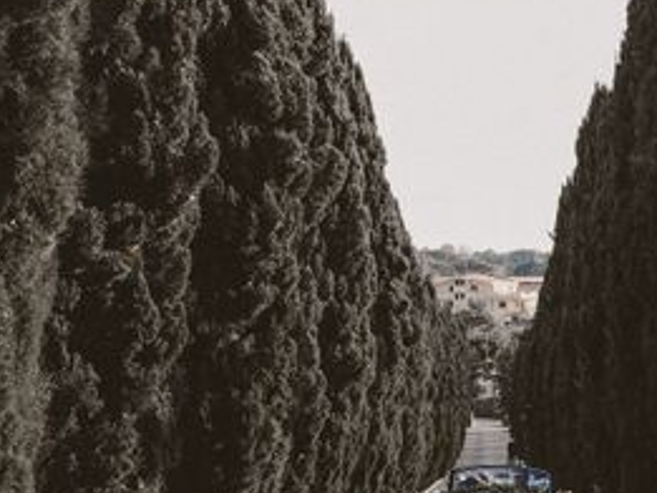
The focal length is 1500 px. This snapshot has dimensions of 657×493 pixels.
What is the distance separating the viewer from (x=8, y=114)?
718 centimetres

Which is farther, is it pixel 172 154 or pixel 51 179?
pixel 172 154

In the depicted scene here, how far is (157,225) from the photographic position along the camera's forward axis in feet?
39.5

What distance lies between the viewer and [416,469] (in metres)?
44.3

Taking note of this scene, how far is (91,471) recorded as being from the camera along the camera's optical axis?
37.9 feet

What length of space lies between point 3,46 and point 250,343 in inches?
340

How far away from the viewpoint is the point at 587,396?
2495cm

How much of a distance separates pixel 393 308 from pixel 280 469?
50.2 ft

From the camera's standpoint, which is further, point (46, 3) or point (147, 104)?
point (147, 104)

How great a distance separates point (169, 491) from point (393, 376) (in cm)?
1731

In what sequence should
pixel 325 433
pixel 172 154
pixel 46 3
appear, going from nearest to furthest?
pixel 46 3 < pixel 172 154 < pixel 325 433

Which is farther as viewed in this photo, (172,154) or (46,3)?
(172,154)

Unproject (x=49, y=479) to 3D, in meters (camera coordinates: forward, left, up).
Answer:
(11.31, 2.07, -1.74)

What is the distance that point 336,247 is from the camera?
77.8ft

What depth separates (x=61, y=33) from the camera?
7.36m

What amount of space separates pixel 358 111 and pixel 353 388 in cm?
845

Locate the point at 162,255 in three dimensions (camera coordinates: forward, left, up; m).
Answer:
(12.46, 1.35, -0.08)

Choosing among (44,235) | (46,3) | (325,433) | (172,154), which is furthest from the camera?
(325,433)

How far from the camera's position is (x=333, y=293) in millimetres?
22677

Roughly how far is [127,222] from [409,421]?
2661 cm

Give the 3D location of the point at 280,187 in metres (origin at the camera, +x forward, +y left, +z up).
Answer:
(16.00, 0.49, 0.61)

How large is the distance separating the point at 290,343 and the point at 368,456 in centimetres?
1201

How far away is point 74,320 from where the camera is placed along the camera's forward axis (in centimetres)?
1172
